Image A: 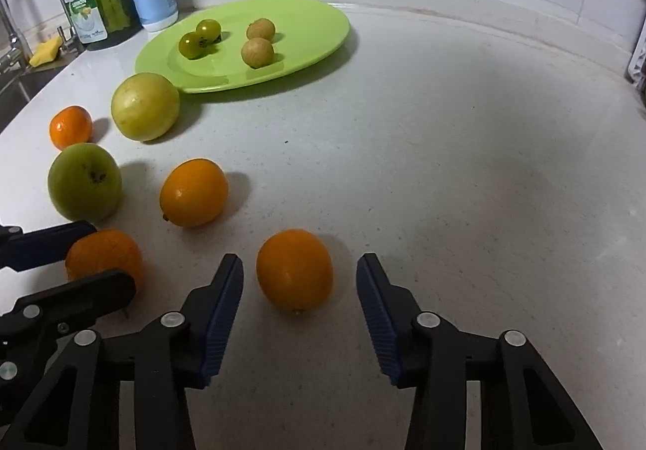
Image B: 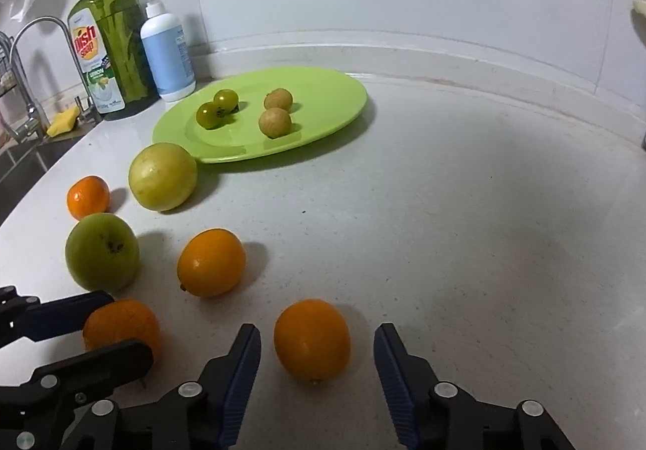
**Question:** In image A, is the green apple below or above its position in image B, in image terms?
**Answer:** Above.

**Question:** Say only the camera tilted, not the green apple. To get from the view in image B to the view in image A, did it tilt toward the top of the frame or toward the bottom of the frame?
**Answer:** Toward the bottom of the frame.

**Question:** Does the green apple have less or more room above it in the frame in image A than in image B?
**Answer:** Less.

